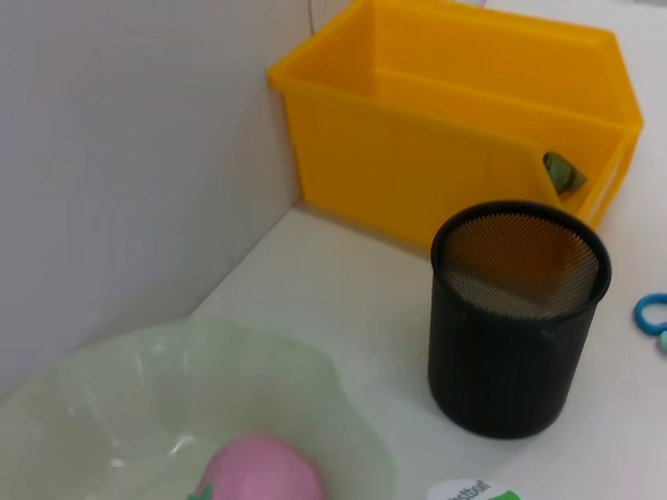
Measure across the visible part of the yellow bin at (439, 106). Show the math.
Physical size: about 24.5 cm
Edges: (289, 123), (642, 123)
Size in pixels = 642 - 289 = 353 px
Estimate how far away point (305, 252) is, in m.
0.473
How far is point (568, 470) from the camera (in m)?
0.339
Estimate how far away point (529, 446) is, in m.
0.351
